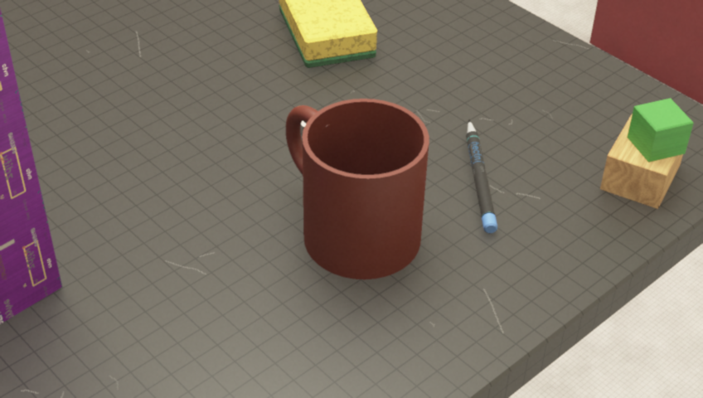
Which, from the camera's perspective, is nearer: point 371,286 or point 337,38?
point 371,286

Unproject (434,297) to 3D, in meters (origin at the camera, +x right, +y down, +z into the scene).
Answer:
(0.051, 0.060, 0.690)

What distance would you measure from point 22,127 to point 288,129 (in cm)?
18.5

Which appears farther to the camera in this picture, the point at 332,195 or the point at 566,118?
the point at 566,118

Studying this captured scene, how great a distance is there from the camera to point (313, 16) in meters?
0.873

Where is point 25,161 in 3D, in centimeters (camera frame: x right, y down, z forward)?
(-17.9, -2.1, 61.7)

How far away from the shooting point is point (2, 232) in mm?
631

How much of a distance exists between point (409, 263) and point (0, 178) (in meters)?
0.254

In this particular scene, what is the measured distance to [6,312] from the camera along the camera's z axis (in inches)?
26.16

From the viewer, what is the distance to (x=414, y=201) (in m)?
0.676

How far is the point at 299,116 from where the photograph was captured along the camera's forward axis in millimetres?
711

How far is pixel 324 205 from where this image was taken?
0.669 meters

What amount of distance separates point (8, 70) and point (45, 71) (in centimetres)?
28.6

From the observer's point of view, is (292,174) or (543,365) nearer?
(543,365)

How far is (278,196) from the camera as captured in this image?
75.6 centimetres

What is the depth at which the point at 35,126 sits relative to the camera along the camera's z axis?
2.648 feet

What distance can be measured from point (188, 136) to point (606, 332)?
1.171m
